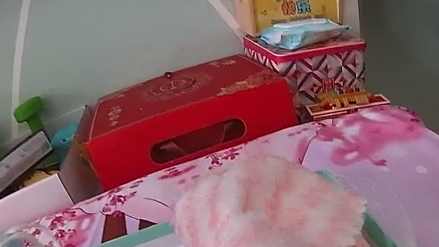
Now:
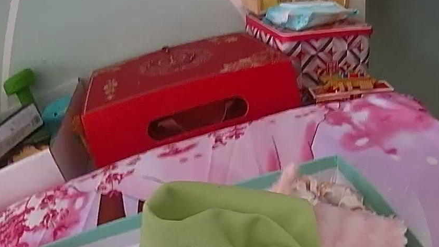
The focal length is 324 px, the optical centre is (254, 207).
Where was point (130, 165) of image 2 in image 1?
[133, 188]
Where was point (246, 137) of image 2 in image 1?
[241, 157]
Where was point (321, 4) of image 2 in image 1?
[313, 22]
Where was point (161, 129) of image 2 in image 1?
[164, 152]
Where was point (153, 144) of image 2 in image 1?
[156, 167]
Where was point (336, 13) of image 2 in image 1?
[328, 30]
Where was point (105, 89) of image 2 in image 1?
[110, 116]
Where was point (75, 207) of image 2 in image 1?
[82, 228]
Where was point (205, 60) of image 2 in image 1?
[204, 84]
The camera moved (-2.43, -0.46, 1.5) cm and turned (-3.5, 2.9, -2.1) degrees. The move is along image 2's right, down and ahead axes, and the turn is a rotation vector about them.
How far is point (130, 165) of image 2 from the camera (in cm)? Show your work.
Match in image 1: (133, 188)
Lens distortion: too large to triangulate
Depth ≈ 36.4 cm
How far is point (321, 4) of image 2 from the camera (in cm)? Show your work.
Match in image 1: (313, 22)
Lens distortion: too large to triangulate
Depth ≈ 48.5 cm
